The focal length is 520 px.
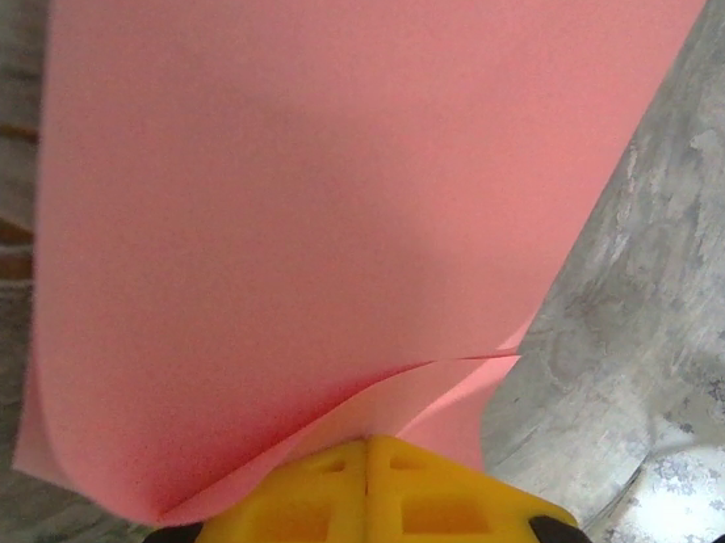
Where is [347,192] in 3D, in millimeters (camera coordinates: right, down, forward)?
(-2, -9, 60)

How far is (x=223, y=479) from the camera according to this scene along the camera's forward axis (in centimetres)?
6.9

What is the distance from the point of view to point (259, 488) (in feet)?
0.230

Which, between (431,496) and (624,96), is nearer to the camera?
(431,496)

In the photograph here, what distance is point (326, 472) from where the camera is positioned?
2.95 inches

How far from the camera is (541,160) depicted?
0.086m

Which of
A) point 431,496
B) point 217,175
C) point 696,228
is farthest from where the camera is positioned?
point 696,228

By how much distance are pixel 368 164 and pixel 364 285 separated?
0.057 feet

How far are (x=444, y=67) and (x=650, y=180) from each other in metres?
0.090

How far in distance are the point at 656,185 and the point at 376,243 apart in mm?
99

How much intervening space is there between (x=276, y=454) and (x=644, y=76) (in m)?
0.094

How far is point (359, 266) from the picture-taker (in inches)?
2.67

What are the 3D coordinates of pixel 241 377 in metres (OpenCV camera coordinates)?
(-0.015, 0.013, 0.063)

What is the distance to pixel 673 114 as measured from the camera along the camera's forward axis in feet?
0.380

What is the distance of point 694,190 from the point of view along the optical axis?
0.520ft

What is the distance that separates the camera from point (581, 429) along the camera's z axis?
0.228m

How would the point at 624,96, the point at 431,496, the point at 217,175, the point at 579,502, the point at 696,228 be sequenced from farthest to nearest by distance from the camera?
the point at 579,502
the point at 696,228
the point at 624,96
the point at 431,496
the point at 217,175

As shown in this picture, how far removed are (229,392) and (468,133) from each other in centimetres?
4.6

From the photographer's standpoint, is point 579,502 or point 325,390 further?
point 579,502

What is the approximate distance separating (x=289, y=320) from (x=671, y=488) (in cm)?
69.3

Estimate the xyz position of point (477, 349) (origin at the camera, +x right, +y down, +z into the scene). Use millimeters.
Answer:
(23, 16, 104)

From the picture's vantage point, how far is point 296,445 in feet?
0.246

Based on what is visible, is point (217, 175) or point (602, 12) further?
point (602, 12)
